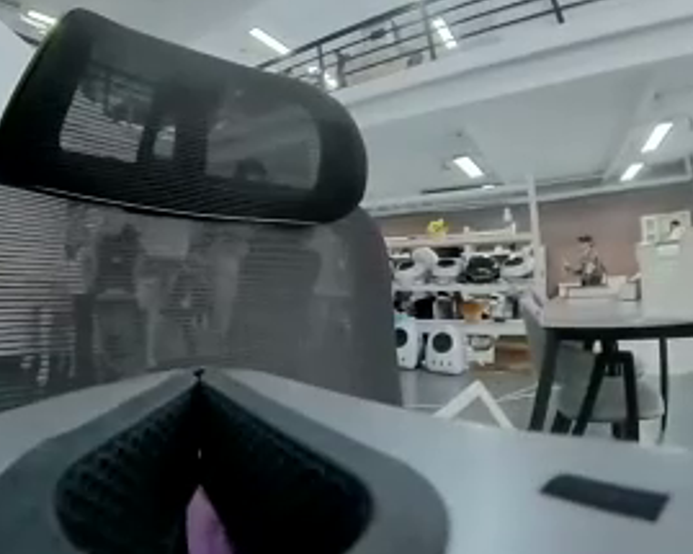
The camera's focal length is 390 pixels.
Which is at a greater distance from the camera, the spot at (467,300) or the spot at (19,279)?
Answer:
It would be the spot at (467,300).
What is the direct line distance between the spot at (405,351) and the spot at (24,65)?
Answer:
Roughly 3.95 m.
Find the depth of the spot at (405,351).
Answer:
Roughly 3.61 m.
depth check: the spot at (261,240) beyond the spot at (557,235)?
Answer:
nope
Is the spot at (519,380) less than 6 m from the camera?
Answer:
yep
